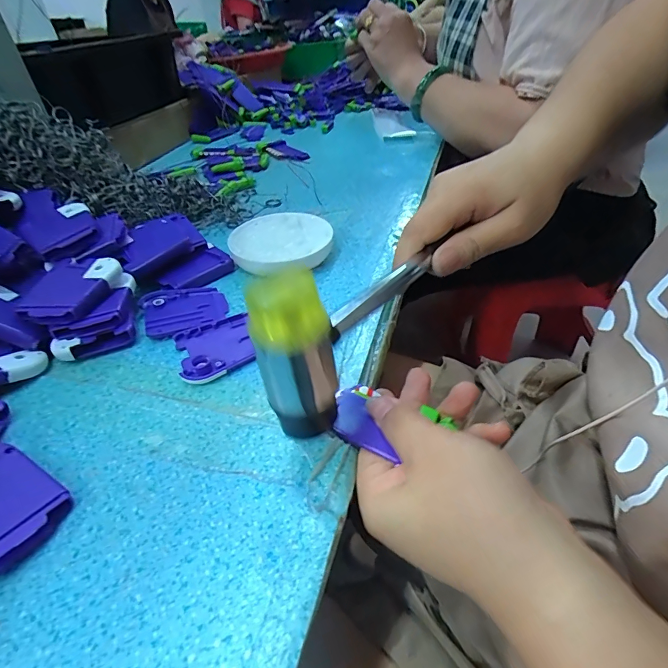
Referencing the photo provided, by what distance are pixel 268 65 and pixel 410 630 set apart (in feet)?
3.46

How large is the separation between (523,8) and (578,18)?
0.225 feet

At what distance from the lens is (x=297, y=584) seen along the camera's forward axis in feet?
0.56

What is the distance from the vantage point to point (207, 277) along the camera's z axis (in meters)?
0.35

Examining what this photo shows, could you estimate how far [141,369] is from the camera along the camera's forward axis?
0.28m

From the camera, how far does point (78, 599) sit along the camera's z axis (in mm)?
171

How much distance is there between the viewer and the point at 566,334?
4.111 ft

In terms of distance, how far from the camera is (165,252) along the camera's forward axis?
336 millimetres

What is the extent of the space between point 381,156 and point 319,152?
0.10m

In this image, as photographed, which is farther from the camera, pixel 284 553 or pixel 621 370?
pixel 621 370

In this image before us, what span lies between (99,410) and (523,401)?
1.036ft

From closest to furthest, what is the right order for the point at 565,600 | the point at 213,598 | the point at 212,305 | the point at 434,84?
the point at 565,600 → the point at 213,598 → the point at 212,305 → the point at 434,84

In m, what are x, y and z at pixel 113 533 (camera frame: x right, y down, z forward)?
(-0.103, 0.093, 0.192)

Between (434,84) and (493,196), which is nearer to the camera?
(493,196)

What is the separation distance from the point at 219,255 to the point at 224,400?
15.9 centimetres

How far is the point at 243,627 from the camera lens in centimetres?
16.1

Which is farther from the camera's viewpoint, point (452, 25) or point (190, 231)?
point (452, 25)

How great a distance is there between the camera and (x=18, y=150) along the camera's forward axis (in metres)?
0.36

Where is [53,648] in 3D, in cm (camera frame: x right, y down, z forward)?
(-10.8, 12.1, 15.8)

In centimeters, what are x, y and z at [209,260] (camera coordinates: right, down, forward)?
(-10.7, -6.3, 35.3)

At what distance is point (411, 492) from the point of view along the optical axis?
17.3cm

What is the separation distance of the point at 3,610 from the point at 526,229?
0.32 m

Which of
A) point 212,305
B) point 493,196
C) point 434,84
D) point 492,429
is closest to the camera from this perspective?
point 492,429
